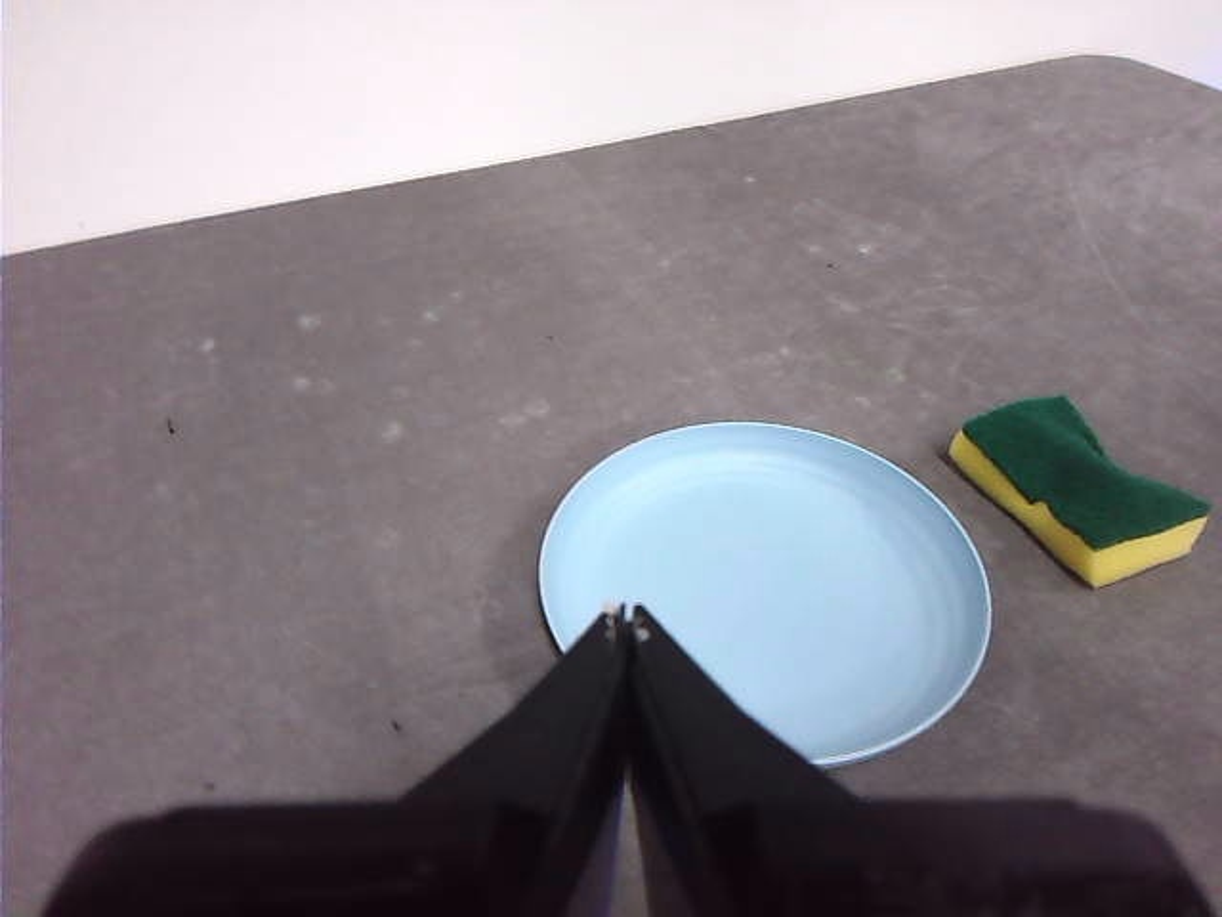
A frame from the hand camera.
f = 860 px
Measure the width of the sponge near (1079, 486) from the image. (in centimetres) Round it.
6 centimetres.
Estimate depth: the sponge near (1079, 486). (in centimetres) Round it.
43 centimetres.
